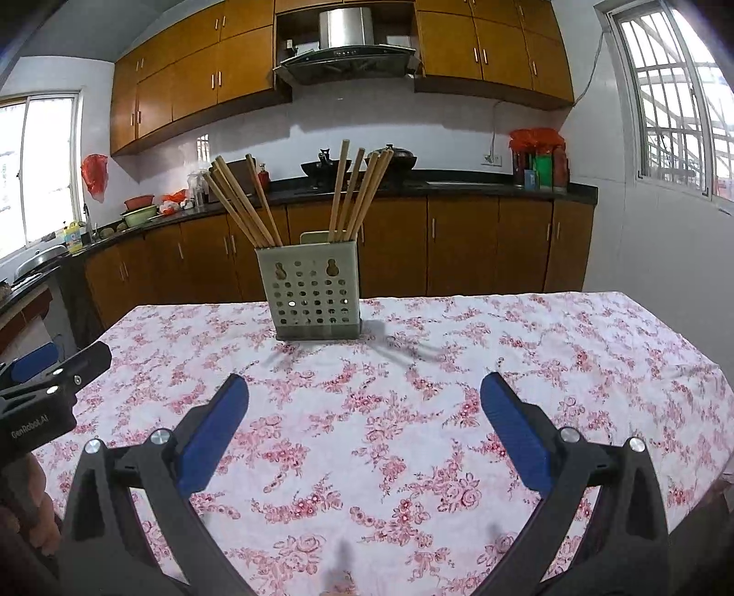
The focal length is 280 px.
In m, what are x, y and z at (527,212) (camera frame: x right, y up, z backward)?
(0.921, 0.493, -1.357)

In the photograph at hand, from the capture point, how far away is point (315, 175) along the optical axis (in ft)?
4.987

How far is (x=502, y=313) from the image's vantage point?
43.7cm

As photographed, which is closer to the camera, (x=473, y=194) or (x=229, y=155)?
(x=473, y=194)

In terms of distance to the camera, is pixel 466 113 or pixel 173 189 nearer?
pixel 466 113

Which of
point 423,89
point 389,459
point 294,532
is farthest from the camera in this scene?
point 423,89

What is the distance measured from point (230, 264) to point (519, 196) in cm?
172.0

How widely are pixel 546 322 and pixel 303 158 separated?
1.895m

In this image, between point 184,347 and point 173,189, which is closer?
point 184,347

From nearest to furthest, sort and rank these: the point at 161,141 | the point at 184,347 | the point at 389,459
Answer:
the point at 389,459 → the point at 184,347 → the point at 161,141

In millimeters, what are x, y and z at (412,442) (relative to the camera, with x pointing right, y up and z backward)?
(43, -130, -231)

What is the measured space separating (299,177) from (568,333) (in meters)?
1.930

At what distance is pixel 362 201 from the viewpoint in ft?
0.969

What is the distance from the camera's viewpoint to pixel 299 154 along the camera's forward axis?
1784 millimetres

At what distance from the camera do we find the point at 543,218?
4.461ft

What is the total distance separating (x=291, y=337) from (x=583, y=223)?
72.47 inches

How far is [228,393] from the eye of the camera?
9.8 cm

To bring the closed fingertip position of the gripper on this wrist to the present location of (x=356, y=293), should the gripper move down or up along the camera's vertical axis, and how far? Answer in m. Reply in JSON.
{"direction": "up", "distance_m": 0.045}

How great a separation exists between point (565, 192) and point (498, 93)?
0.818 meters

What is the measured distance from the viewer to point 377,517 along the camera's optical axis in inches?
6.50

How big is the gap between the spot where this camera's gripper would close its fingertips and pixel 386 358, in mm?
227

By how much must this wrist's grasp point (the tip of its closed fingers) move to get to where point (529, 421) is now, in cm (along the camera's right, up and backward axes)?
(5.4, -0.4, 5.3)

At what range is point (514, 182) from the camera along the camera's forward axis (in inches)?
67.77

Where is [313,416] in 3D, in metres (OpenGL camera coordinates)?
(-0.053, -0.119, -0.267)

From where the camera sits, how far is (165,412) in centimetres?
25.4

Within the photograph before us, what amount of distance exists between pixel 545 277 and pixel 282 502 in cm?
181.9

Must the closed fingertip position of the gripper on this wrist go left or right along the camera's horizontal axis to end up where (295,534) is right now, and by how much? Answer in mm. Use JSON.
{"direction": "left", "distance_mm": 53}
